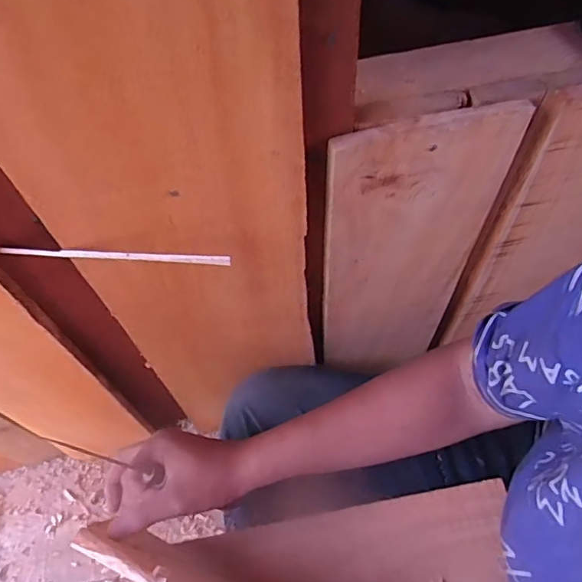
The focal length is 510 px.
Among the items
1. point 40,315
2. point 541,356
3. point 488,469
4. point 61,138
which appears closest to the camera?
point 61,138

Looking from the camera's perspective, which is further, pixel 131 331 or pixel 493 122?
pixel 131 331

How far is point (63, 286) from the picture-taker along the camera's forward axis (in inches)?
15.38

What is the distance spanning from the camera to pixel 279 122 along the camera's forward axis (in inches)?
11.29

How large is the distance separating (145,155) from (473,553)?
419mm

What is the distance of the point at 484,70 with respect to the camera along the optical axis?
345 mm

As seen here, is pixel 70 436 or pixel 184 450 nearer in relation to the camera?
pixel 184 450

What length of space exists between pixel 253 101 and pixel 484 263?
0.981ft

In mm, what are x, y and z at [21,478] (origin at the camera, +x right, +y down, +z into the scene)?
(-362, 252, 696)

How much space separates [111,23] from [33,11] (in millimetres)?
31

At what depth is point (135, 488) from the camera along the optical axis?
42.9 centimetres

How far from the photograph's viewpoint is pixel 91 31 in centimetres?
22.6

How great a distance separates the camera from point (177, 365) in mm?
532

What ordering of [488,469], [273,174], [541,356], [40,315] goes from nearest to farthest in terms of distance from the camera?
[273,174], [541,356], [40,315], [488,469]

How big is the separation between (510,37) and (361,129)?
5.51 inches

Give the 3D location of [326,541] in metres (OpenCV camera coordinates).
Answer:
(0.032, 0.227, 0.467)

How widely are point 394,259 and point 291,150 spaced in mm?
175

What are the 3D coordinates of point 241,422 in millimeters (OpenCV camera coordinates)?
(-51, 135, 529)

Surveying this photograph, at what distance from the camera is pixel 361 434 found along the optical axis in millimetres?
445

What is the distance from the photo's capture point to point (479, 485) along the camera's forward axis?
0.47 metres

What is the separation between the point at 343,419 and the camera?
1.470 feet

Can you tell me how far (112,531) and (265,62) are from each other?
0.35m

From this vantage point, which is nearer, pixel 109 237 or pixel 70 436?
pixel 109 237
